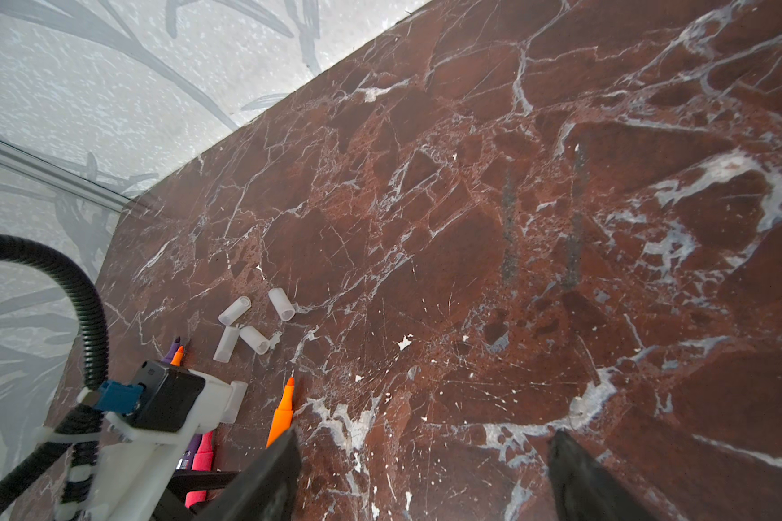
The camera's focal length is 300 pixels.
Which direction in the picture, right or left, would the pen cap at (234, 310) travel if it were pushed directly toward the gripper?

Right

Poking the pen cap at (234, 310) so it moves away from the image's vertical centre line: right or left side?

Right

